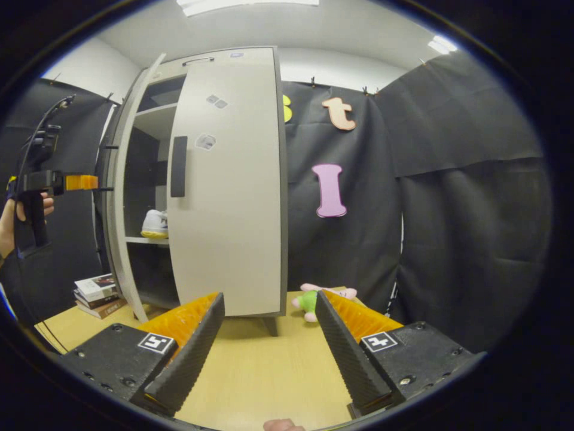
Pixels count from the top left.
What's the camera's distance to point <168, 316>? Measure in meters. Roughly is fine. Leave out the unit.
0.09

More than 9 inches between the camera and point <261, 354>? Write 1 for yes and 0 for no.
1

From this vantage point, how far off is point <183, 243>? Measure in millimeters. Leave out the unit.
375

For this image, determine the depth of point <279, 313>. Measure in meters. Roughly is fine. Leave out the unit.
0.44

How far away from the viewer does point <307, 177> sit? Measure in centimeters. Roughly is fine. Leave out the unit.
98

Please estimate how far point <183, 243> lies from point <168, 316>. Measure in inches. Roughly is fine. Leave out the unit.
13

